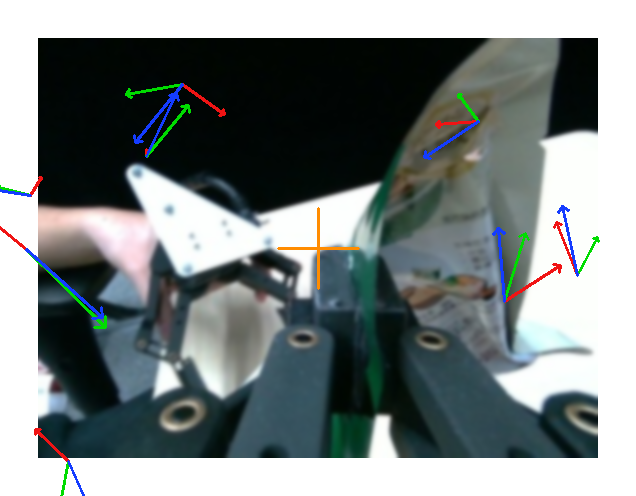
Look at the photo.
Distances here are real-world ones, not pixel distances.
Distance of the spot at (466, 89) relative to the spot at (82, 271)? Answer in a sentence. The distance is about 16.4 in.
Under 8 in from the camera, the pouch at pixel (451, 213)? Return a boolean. True
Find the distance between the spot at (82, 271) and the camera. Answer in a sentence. I'd say 15.4 in.
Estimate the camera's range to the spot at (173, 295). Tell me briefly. Close to 10.7 in.
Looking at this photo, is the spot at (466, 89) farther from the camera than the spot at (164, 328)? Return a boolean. False
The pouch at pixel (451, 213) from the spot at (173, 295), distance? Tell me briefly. approx 8.2 in
